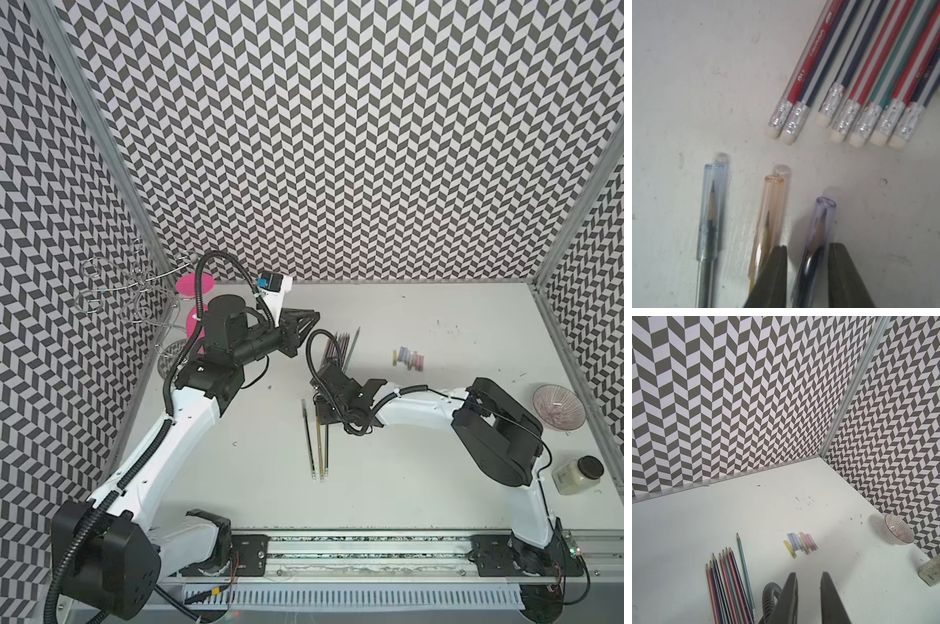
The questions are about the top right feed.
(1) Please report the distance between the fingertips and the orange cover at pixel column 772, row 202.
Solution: 2.7 centimetres.
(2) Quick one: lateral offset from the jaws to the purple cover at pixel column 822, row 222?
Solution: Right: 1.1 centimetres.
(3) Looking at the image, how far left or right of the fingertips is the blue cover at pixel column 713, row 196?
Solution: Left: 4.8 centimetres.
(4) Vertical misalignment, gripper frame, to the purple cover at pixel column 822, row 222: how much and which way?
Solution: Up: 1.2 centimetres.
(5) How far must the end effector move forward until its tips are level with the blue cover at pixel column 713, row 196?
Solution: 2.7 centimetres.
